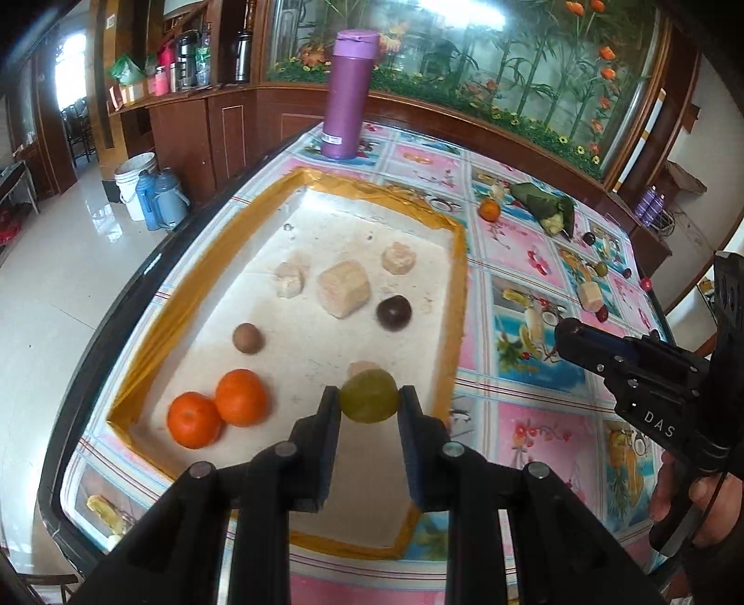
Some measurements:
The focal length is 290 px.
<question>If a grayscale depth render shows close things white and distant things black, which would be whiter, the brown fruit at <247, 338> or the green round fruit at <369, 396>? Answer in JSON.</question>
<answer>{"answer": "the green round fruit"}</answer>
<question>If a tool sweeps the brown fruit at <247, 338> rightward in the camera image, does the brown fruit at <247, 338> get closer to the green round fruit at <369, 396>? Answer in JSON.</question>
<answer>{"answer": "yes"}</answer>
<question>If the wrist rolled 180 degrees so the camera is upside down, would the brown fruit at <247, 338> show up to the right or left of the green round fruit at <369, 396>? Answer in JSON.</question>
<answer>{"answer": "right"}</answer>
<question>When rendering a z-buffer whose values increase with distance from the camera, which has the smaller value, the purple flask or the brown fruit at <247, 338>? Answer in JSON.</question>
<answer>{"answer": "the brown fruit"}</answer>
<question>Lowering the maximum range of a depth filter until one of the green round fruit at <369, 396> or the dark purple fruit at <393, 312> is dropped, which goes first? Answer in JSON.</question>
<answer>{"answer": "the dark purple fruit"}</answer>
